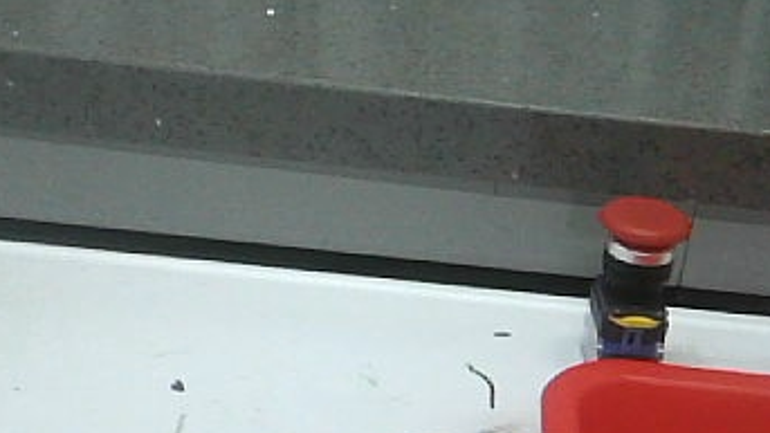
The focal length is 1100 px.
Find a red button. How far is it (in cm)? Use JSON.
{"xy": [643, 223], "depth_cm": 46.1}
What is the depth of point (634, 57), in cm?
61.9
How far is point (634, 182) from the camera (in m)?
0.53
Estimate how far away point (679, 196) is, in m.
0.53
